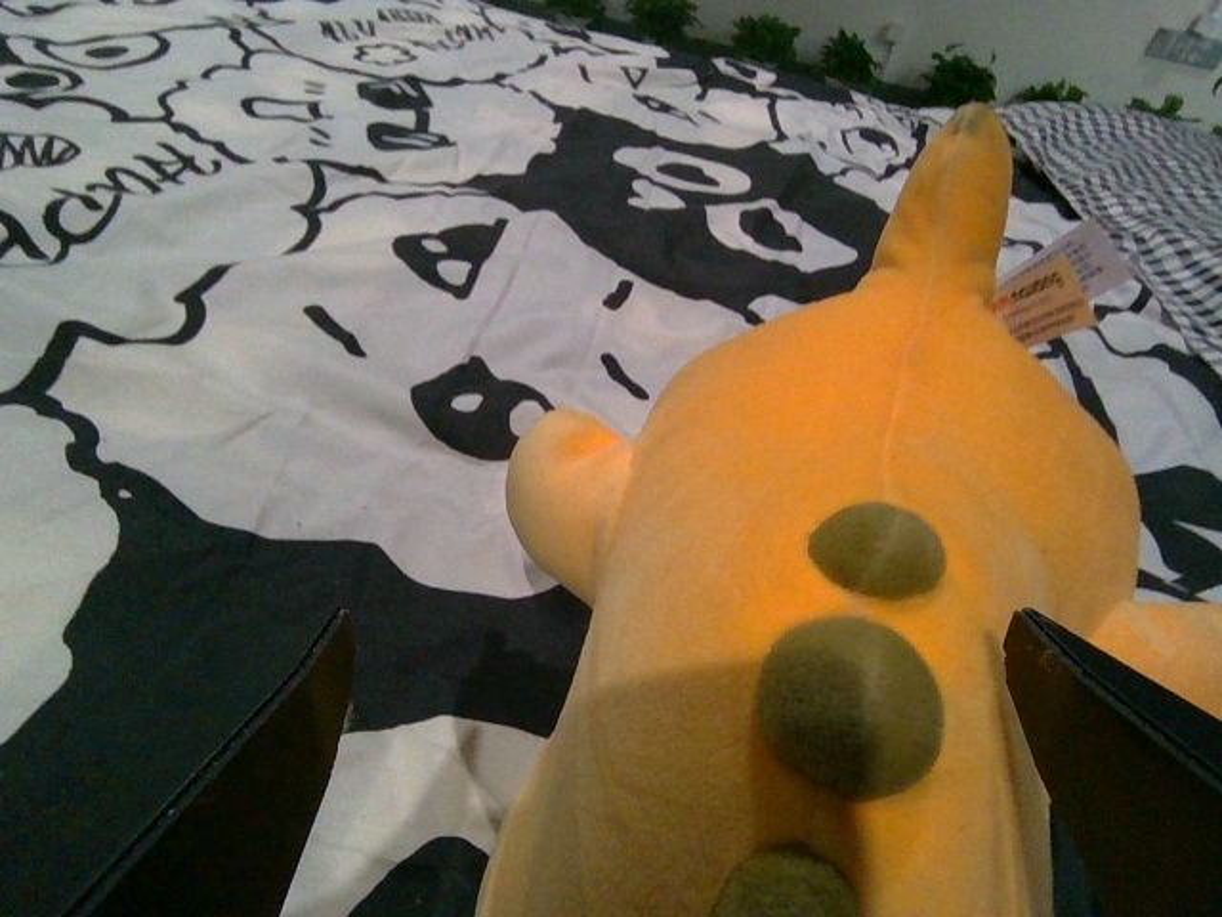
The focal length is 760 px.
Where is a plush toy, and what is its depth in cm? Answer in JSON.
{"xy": [860, 575], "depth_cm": 10.5}
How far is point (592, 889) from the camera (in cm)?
10.1
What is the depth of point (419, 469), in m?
0.294
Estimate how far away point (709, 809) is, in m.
0.095
